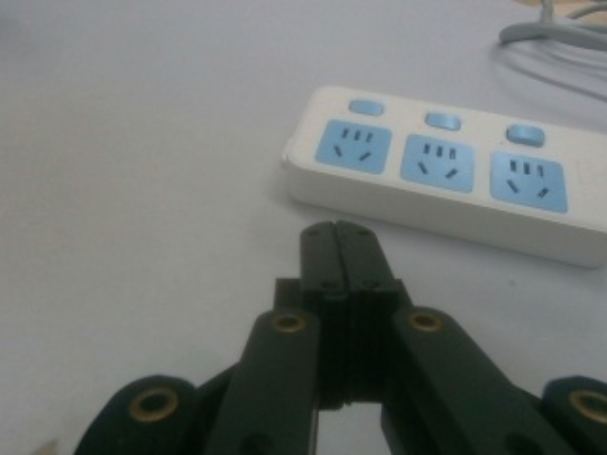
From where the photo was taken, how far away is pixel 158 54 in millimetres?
309

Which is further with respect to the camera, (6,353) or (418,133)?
(418,133)

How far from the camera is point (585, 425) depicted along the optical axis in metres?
0.053

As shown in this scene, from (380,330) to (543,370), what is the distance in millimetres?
130

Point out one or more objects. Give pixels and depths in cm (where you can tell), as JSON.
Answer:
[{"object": "cable", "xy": [598, 36]}, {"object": "power strip", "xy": [465, 175], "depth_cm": 19.7}]

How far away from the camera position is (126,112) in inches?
10.53

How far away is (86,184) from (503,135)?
0.228 metres

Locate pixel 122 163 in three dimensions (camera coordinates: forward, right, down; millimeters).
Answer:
(240, -107, -37)

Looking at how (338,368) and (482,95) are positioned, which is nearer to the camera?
(338,368)

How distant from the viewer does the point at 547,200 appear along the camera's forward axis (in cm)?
18.9

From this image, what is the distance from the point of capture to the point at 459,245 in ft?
0.682

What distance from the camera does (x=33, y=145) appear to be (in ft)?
0.815

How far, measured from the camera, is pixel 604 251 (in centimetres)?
18.7

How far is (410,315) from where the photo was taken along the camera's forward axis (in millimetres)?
75

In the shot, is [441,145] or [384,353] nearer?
[384,353]

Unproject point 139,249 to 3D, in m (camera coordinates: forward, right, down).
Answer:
(0.204, -0.082, 0.011)

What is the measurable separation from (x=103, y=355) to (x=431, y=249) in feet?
0.518

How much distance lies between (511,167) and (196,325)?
0.165m
